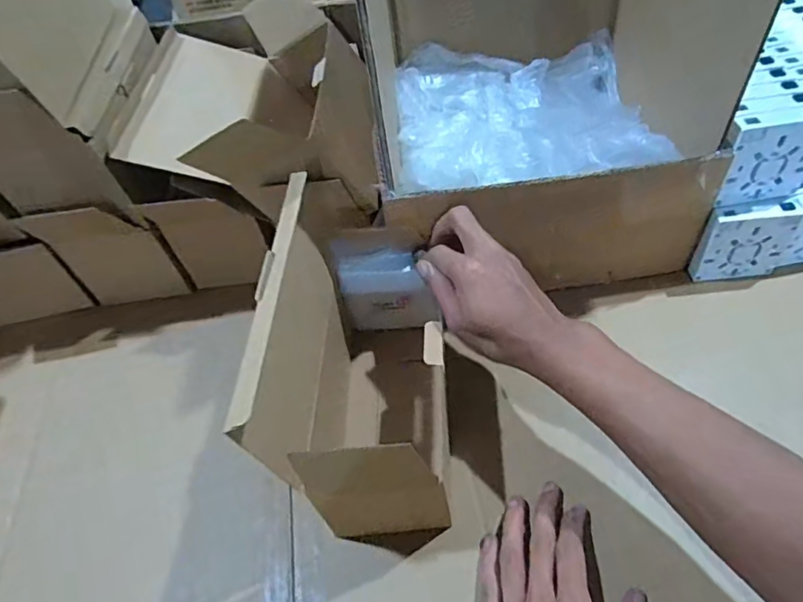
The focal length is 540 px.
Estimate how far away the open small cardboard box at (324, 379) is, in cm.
41.3
